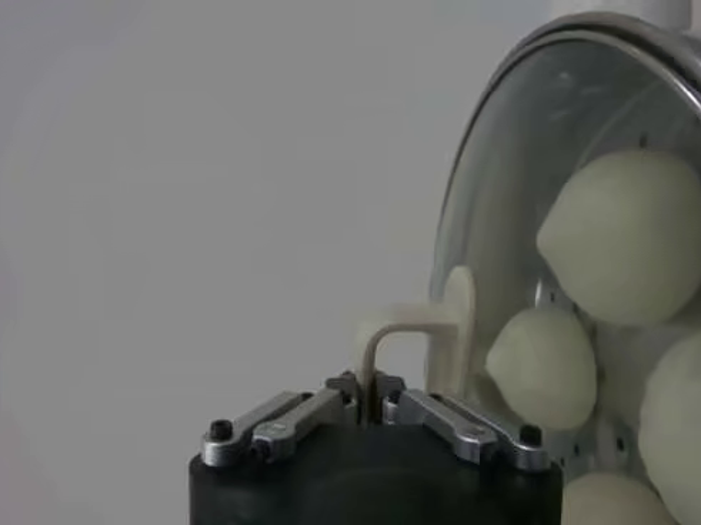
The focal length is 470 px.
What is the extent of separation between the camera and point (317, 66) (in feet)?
1.54

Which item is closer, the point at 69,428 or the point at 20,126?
the point at 20,126

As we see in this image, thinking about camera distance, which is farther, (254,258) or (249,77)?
(254,258)

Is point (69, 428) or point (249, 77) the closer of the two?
point (249, 77)

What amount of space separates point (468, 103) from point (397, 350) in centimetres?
27.3

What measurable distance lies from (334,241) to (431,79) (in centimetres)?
19.3

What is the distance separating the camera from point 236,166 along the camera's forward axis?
0.49m

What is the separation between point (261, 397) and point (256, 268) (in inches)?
5.74

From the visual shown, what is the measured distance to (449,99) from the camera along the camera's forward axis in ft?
1.57

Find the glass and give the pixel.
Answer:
(514, 214)

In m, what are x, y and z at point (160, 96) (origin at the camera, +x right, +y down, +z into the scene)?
(-0.192, -0.168, 0.472)

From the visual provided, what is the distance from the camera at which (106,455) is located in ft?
1.74

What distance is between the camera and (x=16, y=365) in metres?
0.51

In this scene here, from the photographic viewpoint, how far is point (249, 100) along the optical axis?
474mm

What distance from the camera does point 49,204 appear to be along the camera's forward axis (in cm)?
49.1

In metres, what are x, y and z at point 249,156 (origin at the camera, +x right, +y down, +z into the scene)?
(-0.106, -0.110, 0.487)

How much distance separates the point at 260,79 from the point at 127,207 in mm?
194

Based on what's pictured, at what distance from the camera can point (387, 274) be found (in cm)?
51.2
